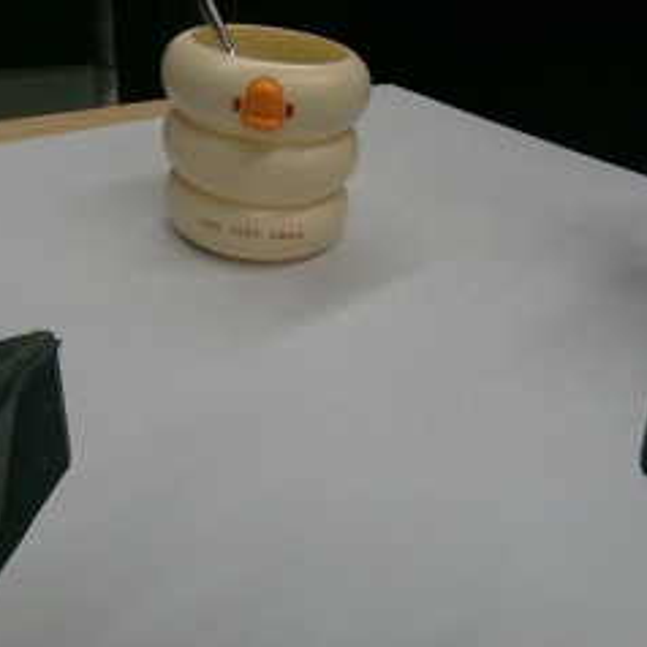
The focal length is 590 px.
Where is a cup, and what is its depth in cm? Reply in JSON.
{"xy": [262, 145], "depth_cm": 27.3}
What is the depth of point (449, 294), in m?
0.315
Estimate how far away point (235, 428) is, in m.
0.219
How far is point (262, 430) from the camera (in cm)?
21.9
